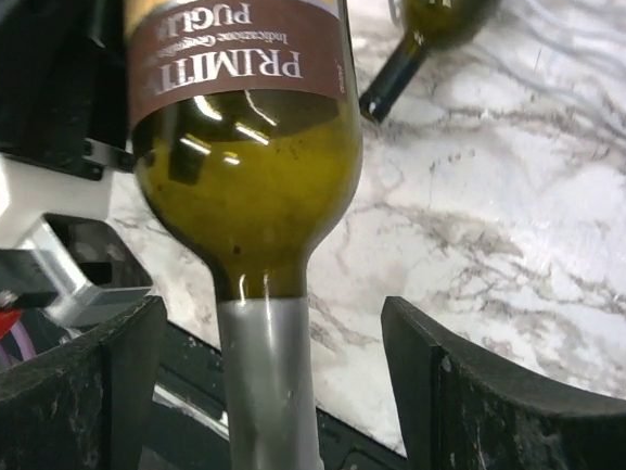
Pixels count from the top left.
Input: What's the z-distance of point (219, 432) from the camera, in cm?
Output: approx. 45.7 centimetres
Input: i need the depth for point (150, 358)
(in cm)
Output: approx. 12.7 centimetres
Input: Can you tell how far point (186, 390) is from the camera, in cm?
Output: approx. 47.0 centimetres
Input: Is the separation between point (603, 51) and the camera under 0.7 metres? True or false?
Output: true
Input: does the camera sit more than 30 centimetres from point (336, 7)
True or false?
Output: false
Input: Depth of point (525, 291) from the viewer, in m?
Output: approx. 0.413 metres
